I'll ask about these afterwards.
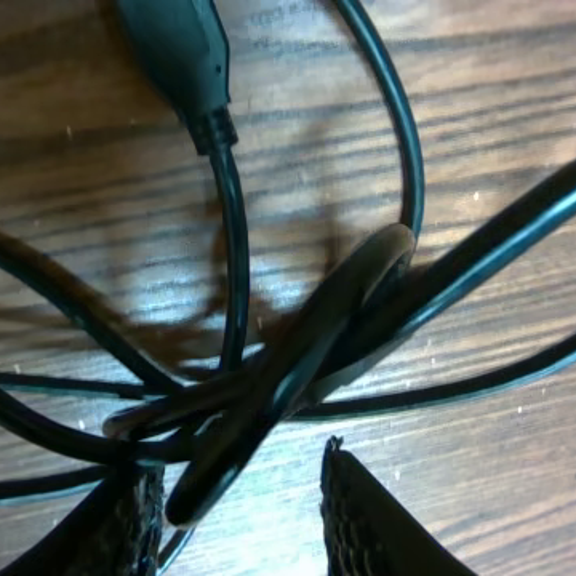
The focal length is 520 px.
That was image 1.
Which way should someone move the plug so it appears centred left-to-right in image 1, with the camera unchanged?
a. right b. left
a.
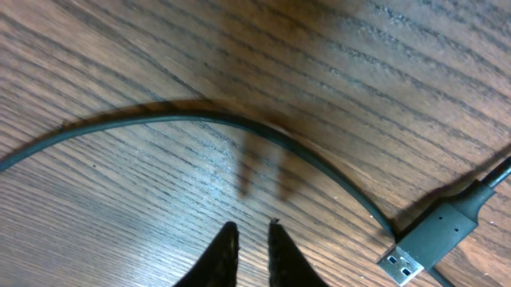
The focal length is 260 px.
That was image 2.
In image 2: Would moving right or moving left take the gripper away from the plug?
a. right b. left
b.
